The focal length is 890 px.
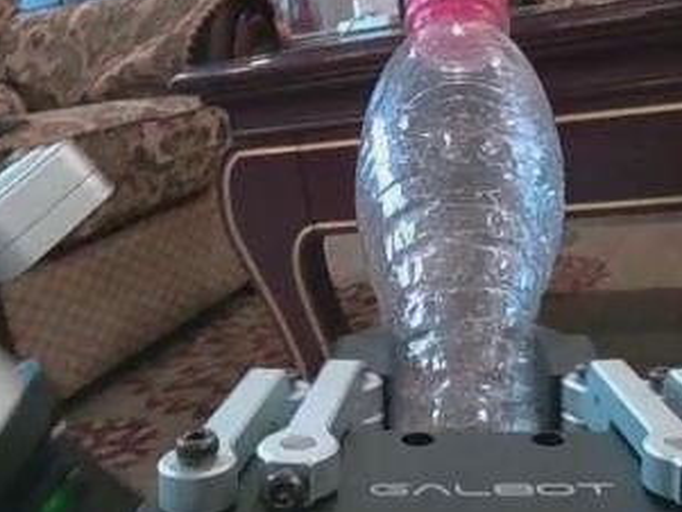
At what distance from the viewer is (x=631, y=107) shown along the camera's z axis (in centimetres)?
82.5

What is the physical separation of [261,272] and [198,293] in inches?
26.39

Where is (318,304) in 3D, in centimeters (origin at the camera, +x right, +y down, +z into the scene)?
(-2.5, 5.5, 106.6)

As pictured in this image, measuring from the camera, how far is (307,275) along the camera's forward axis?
105.4cm

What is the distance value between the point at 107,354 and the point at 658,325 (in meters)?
0.88

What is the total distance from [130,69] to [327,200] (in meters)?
0.92

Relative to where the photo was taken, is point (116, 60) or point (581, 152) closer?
point (581, 152)

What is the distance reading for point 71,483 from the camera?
0.929 ft

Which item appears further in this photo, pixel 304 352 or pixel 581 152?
pixel 304 352

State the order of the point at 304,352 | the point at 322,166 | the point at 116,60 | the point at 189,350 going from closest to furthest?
the point at 322,166 < the point at 304,352 < the point at 189,350 < the point at 116,60

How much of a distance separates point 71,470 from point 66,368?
1.18m

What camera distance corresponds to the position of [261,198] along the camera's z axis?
104.0cm

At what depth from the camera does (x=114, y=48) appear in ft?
6.07

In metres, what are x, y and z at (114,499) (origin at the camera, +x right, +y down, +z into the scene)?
(-0.070, 0.075, 0.293)

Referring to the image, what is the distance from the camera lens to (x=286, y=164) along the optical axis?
39.73 inches

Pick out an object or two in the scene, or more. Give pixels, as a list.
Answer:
- crinkled clear bottle (456, 216)

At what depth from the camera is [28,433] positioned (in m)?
0.28

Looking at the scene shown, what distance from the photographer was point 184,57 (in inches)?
66.98
